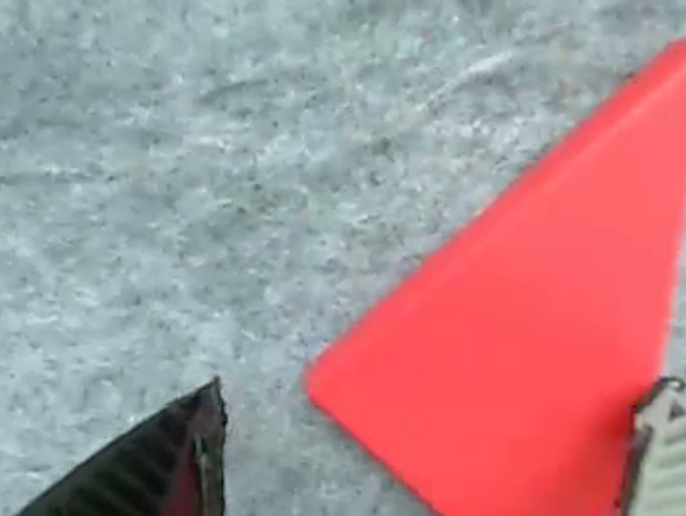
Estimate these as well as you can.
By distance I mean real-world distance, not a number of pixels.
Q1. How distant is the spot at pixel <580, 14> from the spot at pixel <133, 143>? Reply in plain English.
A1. About 6.1 cm, straight-line.

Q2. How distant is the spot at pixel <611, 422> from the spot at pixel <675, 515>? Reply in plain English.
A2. About 3.6 cm, straight-line.

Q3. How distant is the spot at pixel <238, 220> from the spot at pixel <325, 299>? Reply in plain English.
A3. About 1.7 cm, straight-line.

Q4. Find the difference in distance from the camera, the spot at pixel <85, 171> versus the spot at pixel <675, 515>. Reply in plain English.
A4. It's 2.7 cm deeper.

